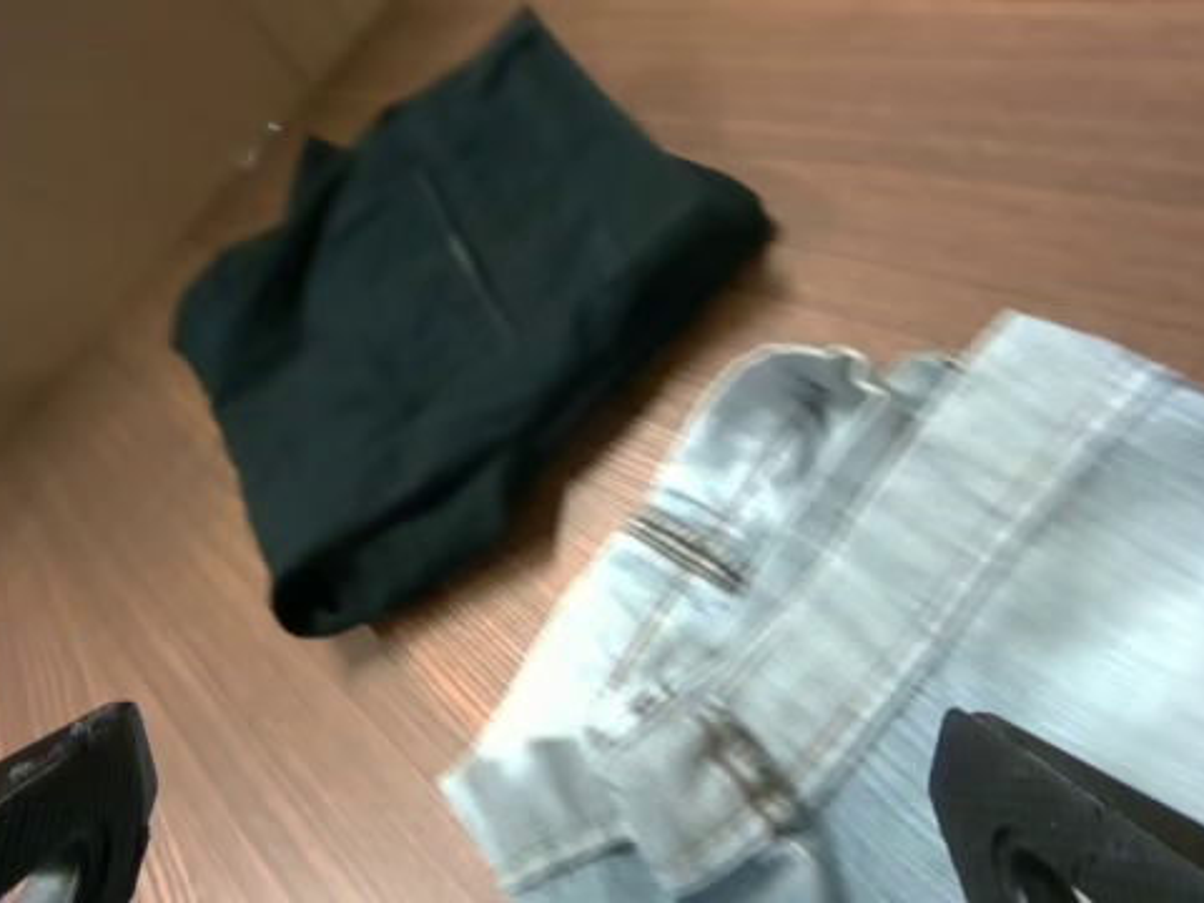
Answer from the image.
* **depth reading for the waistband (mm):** 189
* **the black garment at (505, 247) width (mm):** 248
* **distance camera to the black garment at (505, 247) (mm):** 372
